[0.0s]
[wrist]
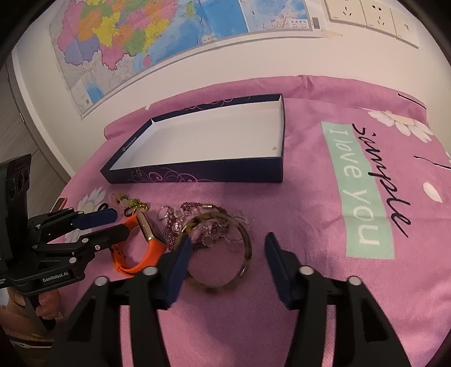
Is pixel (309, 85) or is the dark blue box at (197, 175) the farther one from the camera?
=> Pixel (309, 85), it's more distant.
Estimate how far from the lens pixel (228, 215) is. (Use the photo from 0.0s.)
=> 0.136 metres, roughly.
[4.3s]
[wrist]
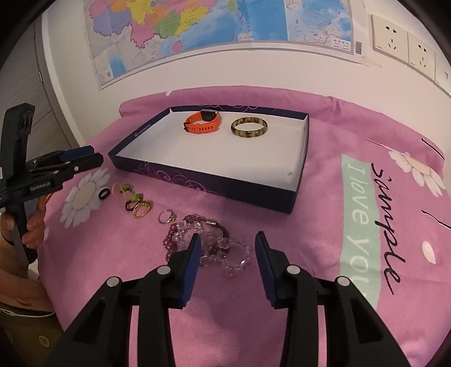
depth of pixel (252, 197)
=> Maybe 0.166 metres.
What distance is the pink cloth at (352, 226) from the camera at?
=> It's about 0.138 metres away.
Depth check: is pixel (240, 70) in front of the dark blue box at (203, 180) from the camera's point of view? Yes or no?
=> no
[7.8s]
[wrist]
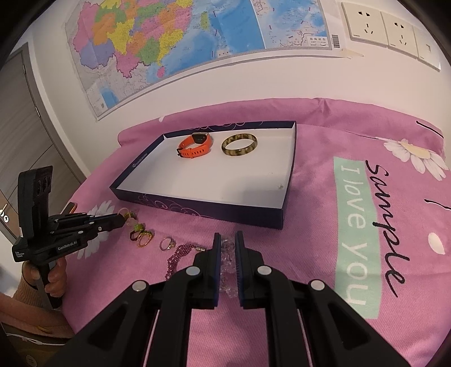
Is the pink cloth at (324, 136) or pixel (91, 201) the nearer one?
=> Pretty sure it's the pink cloth at (324, 136).
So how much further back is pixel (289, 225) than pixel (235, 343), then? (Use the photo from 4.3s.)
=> 0.061 metres more distance.
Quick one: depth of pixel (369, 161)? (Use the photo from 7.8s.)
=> Depth: 0.182 metres.
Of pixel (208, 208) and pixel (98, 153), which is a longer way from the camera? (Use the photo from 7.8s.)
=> Pixel (98, 153) is more distant.
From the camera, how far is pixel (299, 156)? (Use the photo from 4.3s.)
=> Pixel (299, 156) sits about 0.214 metres away.
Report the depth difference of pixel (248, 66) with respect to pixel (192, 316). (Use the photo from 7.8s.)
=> Roughly 0.167 metres.
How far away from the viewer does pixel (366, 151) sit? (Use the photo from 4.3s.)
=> I'd say 0.206 metres.
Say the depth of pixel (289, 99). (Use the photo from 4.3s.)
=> 0.305 metres or so.
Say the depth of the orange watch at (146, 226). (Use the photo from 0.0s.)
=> I'd say 0.145 metres.
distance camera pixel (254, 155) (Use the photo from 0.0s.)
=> Pixel (254, 155) sits about 0.203 metres away.
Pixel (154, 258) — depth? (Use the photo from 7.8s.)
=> 0.177 metres.
